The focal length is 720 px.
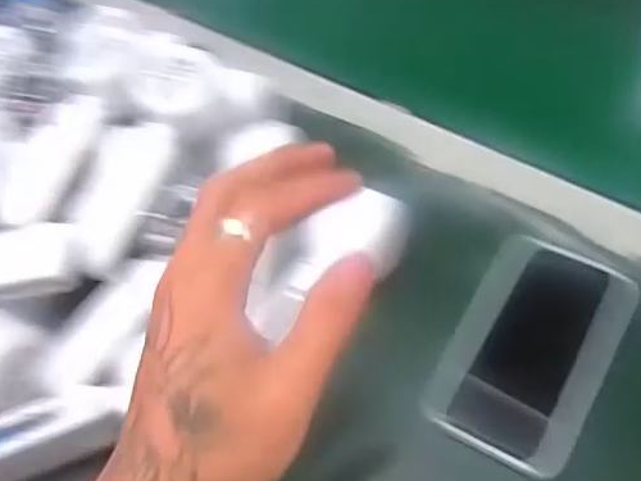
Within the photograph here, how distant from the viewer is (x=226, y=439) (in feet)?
0.890

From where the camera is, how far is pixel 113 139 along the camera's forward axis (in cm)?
49.6

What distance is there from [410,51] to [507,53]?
0.124m

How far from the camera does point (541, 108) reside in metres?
0.915

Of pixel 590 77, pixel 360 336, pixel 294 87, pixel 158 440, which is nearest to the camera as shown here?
pixel 158 440

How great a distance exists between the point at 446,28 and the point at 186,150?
54.1 centimetres

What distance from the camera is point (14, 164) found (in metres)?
0.536

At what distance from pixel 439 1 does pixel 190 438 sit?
773 millimetres

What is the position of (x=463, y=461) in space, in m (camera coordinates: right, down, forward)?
(0.080, 0.123, 0.405)

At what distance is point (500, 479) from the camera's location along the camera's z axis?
0.396m

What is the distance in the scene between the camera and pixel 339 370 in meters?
0.453

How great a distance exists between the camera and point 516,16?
0.890 metres

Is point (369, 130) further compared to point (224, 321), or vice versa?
point (369, 130)

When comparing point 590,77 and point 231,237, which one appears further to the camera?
point 590,77

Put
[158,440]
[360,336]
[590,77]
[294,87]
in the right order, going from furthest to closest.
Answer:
[590,77]
[294,87]
[360,336]
[158,440]

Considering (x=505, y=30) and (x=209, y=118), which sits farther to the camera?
(x=505, y=30)

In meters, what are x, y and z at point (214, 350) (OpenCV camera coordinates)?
(-0.040, 0.041, 0.272)

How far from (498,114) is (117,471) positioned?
770 mm

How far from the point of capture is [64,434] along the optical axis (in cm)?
41.0

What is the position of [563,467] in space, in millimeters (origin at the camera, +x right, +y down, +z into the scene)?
(133, 124, 396)

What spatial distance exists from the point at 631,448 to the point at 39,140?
0.460 metres

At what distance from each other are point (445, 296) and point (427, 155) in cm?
11.9

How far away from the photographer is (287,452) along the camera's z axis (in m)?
0.278
